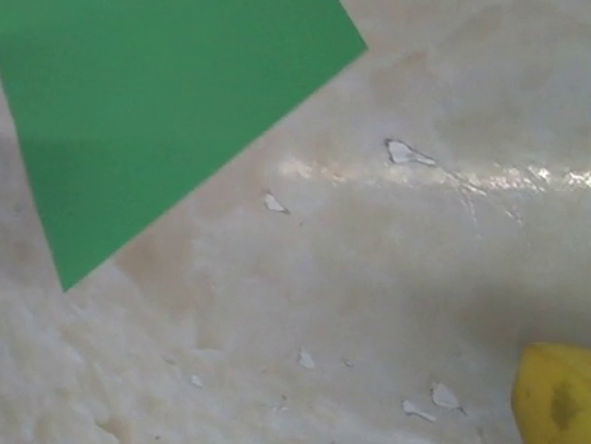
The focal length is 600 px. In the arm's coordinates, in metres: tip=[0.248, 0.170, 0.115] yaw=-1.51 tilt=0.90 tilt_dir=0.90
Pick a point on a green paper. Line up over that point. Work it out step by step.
Green paper: at (162, 14)
Going straight down, the gripper lands at: (469, 298)
Error right in the picture ≈ -0.125 m
Error up in the picture ≈ 0.110 m
Picture right, in the arm's axes = (cos(yaw), sin(yaw)) = (cos(-1.51), sin(-1.51)) = (0.061, -0.998)
Picture up, in the arm's axes = (-sin(yaw), cos(yaw)) = (0.998, 0.061)
Move = error right · picture right + error up · picture up = -0.125 · (0.061, -0.998) + 0.110 · (0.998, 0.061) = (0.102, 0.131) m
Goal = tip + move = (0.248, 0.170) + (0.102, 0.131) = (0.350, 0.301) m
Distance to move = √(0.102² + 0.131²) = 0.166 m
Lined up before moving (within 0.02 m)? 0.166 ≥ 0.02, so no
